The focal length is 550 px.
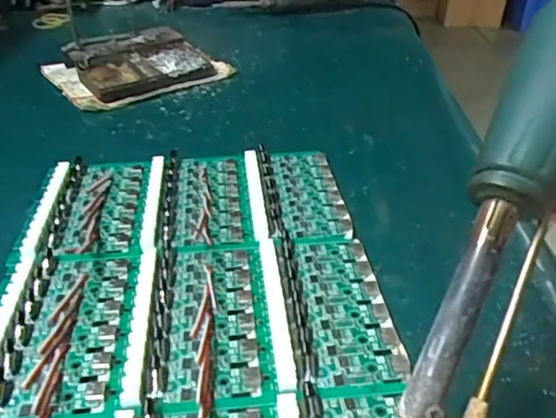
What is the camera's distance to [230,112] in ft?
1.473

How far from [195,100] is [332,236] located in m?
0.224

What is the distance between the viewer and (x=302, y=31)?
621 millimetres

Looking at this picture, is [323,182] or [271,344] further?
[323,182]

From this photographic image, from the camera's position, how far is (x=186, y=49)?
541 millimetres

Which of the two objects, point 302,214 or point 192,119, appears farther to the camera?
point 192,119

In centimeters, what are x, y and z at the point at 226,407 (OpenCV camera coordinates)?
(-2.1, 8.0, 21.9)

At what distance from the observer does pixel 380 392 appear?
0.225 metres

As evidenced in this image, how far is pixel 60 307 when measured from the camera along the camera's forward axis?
265 mm

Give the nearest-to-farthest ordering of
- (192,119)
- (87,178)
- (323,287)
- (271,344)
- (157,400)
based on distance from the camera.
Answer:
(157,400), (271,344), (323,287), (87,178), (192,119)

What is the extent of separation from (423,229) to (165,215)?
0.152 meters

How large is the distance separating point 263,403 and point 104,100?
324mm

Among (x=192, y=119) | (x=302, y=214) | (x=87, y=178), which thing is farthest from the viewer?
(x=192, y=119)

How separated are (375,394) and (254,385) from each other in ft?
0.165

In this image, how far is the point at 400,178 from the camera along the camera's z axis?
0.368m

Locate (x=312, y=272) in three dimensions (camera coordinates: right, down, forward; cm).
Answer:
(1.8, 3.3, 28.8)

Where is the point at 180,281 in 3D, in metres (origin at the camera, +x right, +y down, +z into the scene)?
(-0.050, 0.037, 0.281)

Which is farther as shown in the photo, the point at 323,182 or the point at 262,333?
the point at 323,182

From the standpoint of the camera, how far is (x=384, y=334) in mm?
250

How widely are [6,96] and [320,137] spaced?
0.289 metres

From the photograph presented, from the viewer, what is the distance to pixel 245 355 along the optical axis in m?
0.240

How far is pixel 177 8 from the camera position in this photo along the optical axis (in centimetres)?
68.9

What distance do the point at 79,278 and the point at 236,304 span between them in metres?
0.084
